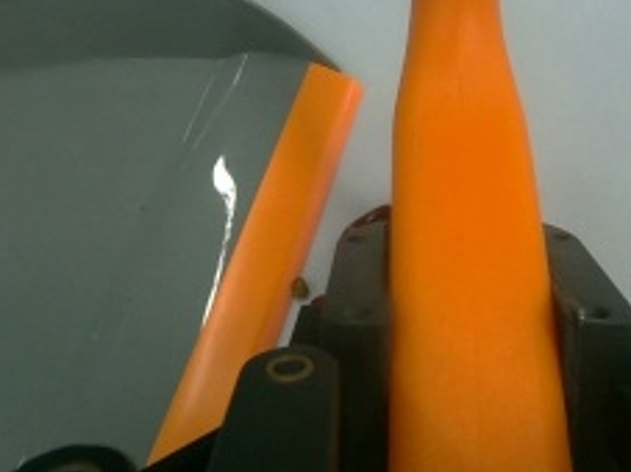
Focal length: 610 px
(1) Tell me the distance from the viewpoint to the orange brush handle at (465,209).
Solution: Roughly 4 inches.
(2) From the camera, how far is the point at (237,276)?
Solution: Roughly 6 inches.
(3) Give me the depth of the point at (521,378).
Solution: Roughly 3 inches.
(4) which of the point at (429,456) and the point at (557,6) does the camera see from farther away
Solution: The point at (557,6).
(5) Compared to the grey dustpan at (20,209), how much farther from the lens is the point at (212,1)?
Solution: Roughly 1 inch.
